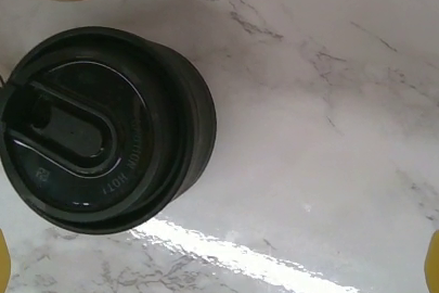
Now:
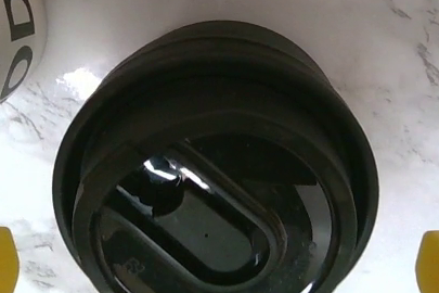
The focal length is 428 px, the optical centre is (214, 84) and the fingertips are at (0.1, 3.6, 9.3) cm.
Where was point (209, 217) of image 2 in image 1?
[70, 120]
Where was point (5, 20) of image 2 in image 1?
out of view
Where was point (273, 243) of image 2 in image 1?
[111, 125]
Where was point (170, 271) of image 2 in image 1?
[62, 168]
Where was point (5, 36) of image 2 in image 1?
out of view
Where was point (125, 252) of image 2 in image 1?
[34, 164]
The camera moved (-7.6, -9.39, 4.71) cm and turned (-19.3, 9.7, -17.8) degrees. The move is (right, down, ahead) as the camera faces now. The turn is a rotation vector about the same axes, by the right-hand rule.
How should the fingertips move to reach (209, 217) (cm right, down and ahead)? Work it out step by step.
In image 1: (70, 120)
Lens distortion: small
With the camera's turn undone = (70, 120) rotated by (19.3, -9.7, 17.8) degrees = (-6, -93)
Parallax in y = -93 - 217 = -310 px
Pixels from centre = -93 - 84 = -177 px
Depth = (focal length × move down - pixels from centre × move ahead) / parallax = (428 × (-9.39) - (-177) × 4.71) / (-310) = (-4018.92 - (-833.67)) / (-310) = -3185.25 / (-310) = 10.3 cm
Right of the camera = (x - centre x) × depth / focal length = (209 - 214) × 10.3 / 428 = -0.1 cm
Down from the camera = (y - centre y) × depth / focal length = (217 - 84) × 10.3 / 428 = 3.2 cm
From the fingertips = (right, down, depth) - fingertips = (-0.1, 3.2, 10.3) - (0.1, 3.6, 9.3) = (-0.2, -0.4, 1.0) cm
Is that point where the fingertips would close? maybe
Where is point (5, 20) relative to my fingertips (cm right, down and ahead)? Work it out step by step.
In image 1: out of view, so can't triangulate
Depth by eye ≈ 12.7 cm
Right of the camera = (x - centre x) × depth / focal length = (5 - 214) × 12.7 / 428 = -6.2 cm
Down from the camera = (y - centre y) × depth / focal length = (20 - 84) × 12.7 / 428 = -1.9 cm
From the fingertips = (right, down, depth) - fingertips = (-6.2, -1.9, 12.7) - (0.1, 3.6, 9.3) = (-6.3, -5.5, 3.4) cm
Is that point where the fingertips would close? no
